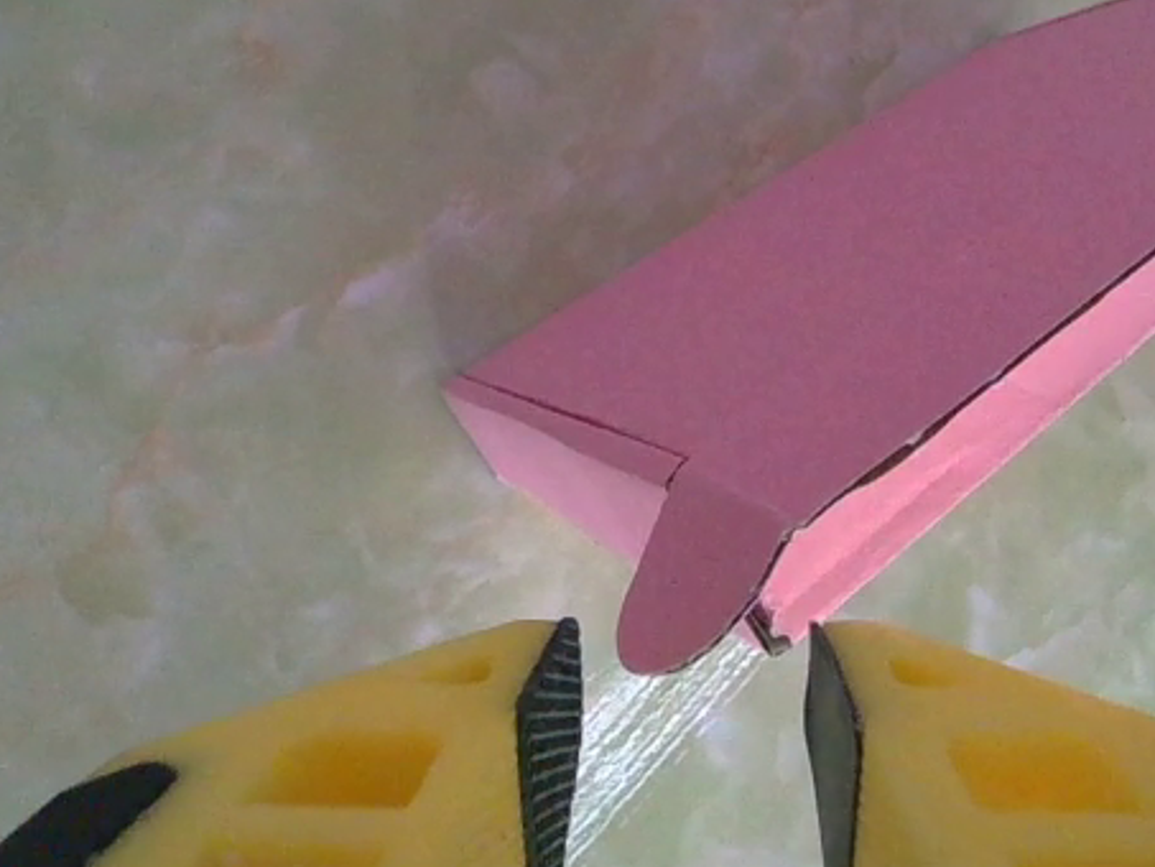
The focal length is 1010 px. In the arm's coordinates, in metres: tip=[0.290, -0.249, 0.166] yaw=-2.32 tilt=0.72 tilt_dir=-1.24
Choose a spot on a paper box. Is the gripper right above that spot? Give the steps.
Paper box: at (768, 406)
Going straight down, the gripper lands at: (449, 481)
Gap right in the picture ≈ 0.026 m
Gap up in the picture ≈ 0.019 m
Picture right, in the arm's axes = (cos(yaw), sin(yaw)) = (cos(-2.32), sin(-2.32)) = (-0.681, -0.732)
Picture up, in the arm's axes = (-sin(yaw), cos(yaw)) = (0.732, -0.681)
Move = gap right × picture right + gap up × picture up = 0.026 × (-0.681, -0.732) + 0.019 × (0.732, -0.681) = (-0.004, -0.032) m
New position = tip + move = (0.290, -0.249) + (-0.004, -0.032) = (0.286, -0.281) m
Length of the move = √((-0.004)² + (-0.032)²) = 0.032 m
Lined up (within 0.02 m)? 0.032 ≥ 0.02, so no
